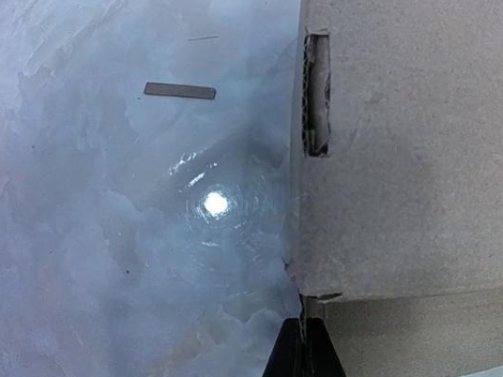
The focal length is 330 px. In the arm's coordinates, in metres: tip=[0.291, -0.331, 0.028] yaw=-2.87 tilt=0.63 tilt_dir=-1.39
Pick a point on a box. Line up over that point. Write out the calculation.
Box: pixel (437, 175)
Where the gripper would land: (297, 313)
Error right in the image ≈ 0.027 m
Error up in the image ≈ 0.042 m
Image right, in the arm's axes = (cos(yaw), sin(yaw)) = (cos(-2.87), sin(-2.87)) = (-0.963, -0.268)
Image up, in the arm's axes = (-sin(yaw), cos(yaw)) = (0.268, -0.963)
Move = error right × image right + error up × image up = 0.027 × (-0.963, -0.268) + 0.042 × (0.268, -0.963) = (-0.015, -0.048) m
Target = tip + move = (0.291, -0.331) + (-0.015, -0.048) = (0.276, -0.379) m
Length of the move = √((-0.015)² + (-0.048)²) = 0.050 m
Already lined up (within 0.02 m)? 0.050 ≥ 0.02, so no
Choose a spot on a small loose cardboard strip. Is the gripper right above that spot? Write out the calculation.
Small loose cardboard strip: pixel (179, 90)
Where the gripper would land: (297, 313)
Error right in the image ≈ -0.045 m
Error up in the image ≈ 0.086 m
Image right, in the arm's axes = (cos(yaw), sin(yaw)) = (cos(-2.87), sin(-2.87)) = (-0.963, -0.268)
Image up, in the arm's axes = (-sin(yaw), cos(yaw)) = (0.268, -0.963)
Move = error right × image right + error up × image up = -0.045 × (-0.963, -0.268) + 0.086 × (0.268, -0.963) = (0.066, -0.071) m
Target = tip + move = (0.291, -0.331) + (0.066, -0.071) = (0.357, -0.402) m
Length of the move = √(0.066² + (-0.071)²) = 0.097 m
Lined up (within 0.02 m)? 0.097 ≥ 0.02, so no
